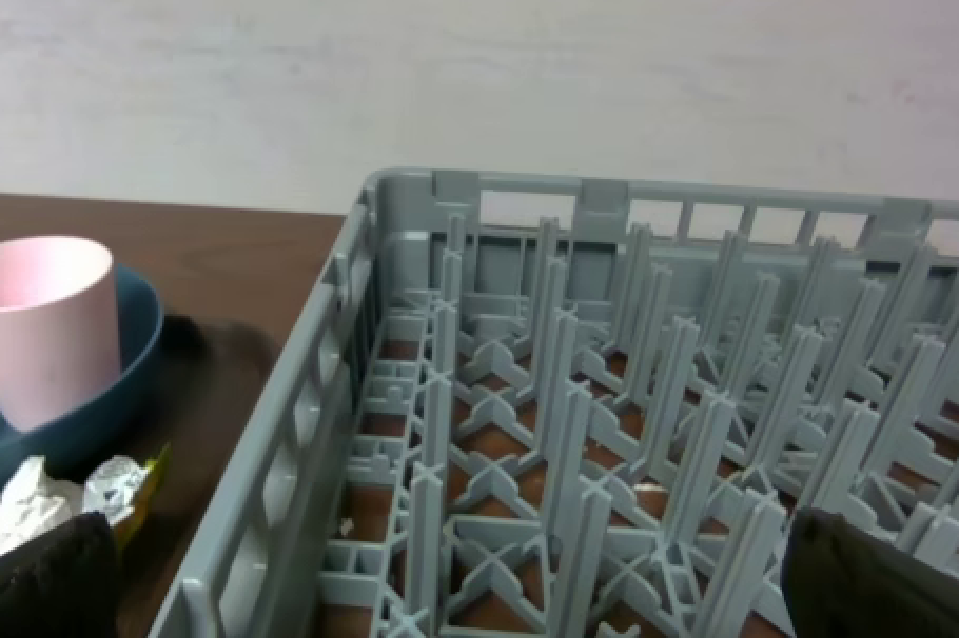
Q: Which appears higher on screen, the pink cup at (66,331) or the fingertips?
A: The pink cup at (66,331).
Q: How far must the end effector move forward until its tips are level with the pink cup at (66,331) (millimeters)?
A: About 206 millimeters.
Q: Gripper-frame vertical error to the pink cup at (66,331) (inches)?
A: Down by 2.5 inches.
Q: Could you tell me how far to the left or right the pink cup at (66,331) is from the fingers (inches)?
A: Left by 6.7 inches.
